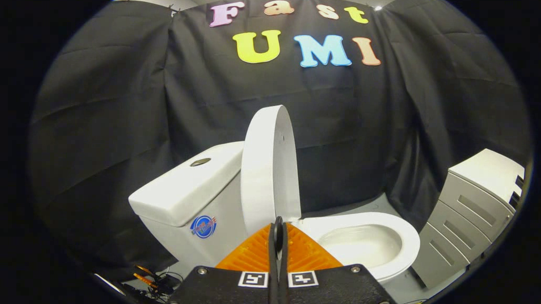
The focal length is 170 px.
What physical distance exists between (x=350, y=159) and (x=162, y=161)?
3.963ft

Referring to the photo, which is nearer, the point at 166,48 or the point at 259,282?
the point at 259,282

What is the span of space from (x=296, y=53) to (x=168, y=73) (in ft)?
2.90

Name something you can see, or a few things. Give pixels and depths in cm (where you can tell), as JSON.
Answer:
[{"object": "white drawer cabinet", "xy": [475, 212]}, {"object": "toilet lid", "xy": [270, 169]}, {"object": "flush button", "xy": [201, 161], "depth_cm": 37.9}, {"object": "tank", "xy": [185, 193], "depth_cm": 21.8}, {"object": "seat", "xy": [378, 222], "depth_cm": 40.1}, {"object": "bowl", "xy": [362, 246]}]

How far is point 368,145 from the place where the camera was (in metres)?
1.06

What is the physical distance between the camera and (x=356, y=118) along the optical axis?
3.380ft

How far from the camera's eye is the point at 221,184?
296 millimetres

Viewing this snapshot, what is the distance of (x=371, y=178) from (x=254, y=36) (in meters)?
1.45

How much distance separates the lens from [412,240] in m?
0.27

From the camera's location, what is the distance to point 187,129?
96.5cm

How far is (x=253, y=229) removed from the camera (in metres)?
0.14

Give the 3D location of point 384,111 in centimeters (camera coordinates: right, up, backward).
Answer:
(82.1, 34.9, -102.5)

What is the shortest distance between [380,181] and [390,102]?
2.318 ft

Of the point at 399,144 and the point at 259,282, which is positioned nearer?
the point at 259,282

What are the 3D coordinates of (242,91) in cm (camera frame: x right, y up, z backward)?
(-17.8, 42.4, -99.2)

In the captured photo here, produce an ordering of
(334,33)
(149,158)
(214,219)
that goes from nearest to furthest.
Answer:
(214,219) → (149,158) → (334,33)

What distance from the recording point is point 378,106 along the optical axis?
40.08 inches

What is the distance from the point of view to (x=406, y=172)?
0.94 meters
